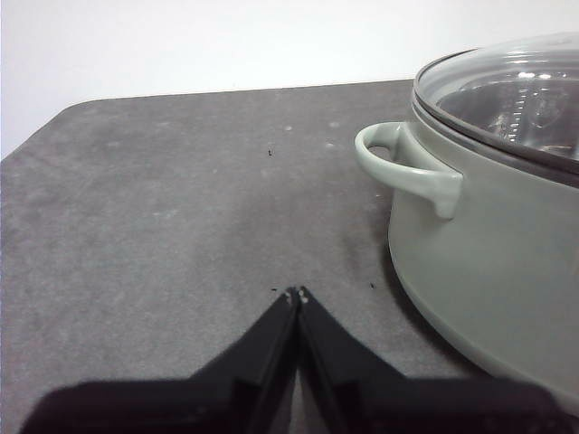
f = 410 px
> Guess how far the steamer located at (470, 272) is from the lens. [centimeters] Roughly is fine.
20 cm.
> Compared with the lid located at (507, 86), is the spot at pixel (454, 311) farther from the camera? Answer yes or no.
No.
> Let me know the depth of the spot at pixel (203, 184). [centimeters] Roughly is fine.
45 cm.
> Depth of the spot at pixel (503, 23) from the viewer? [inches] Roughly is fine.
29 in.
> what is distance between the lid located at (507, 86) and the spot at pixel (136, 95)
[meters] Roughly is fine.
0.63 m.
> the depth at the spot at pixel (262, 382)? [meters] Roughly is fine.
0.08 m.
